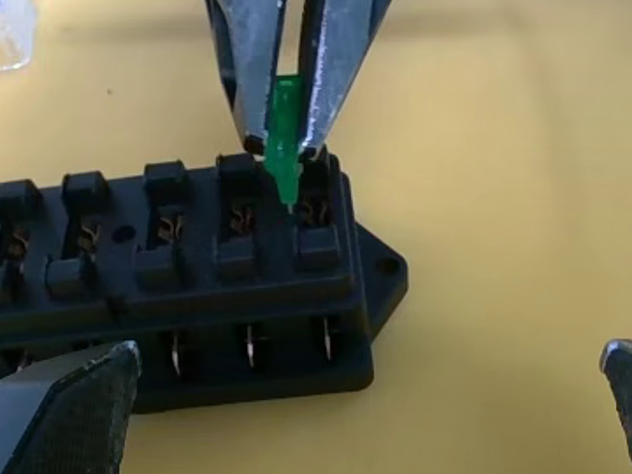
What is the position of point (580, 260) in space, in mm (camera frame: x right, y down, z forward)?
(59, 5, 155)

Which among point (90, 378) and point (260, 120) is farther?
point (260, 120)

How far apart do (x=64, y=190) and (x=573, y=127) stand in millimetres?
129

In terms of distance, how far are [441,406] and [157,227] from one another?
0.067m

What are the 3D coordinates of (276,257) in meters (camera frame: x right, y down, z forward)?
(-0.008, 0.004, 0.128)

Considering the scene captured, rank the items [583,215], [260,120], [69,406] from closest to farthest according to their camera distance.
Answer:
[69,406], [260,120], [583,215]

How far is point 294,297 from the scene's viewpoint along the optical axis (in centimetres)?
12.5

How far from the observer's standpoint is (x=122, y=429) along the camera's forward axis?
9.3 cm

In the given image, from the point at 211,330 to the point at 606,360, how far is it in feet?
0.226

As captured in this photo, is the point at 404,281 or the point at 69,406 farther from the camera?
the point at 404,281

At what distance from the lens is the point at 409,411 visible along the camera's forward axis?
133mm

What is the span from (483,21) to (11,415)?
0.628 feet

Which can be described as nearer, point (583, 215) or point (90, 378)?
point (90, 378)

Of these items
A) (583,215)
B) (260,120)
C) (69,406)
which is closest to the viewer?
(69,406)

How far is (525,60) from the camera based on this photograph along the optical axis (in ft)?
0.675

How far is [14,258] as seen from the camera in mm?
138

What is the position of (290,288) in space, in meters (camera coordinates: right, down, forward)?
(-0.005, 0.009, 0.124)

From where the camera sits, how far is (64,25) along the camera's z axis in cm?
23.7

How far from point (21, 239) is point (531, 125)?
0.427 feet

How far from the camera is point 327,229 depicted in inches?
4.91

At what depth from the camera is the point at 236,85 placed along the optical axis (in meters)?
0.118

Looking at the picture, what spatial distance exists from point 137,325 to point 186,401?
0.020 meters

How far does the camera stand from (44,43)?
231 mm
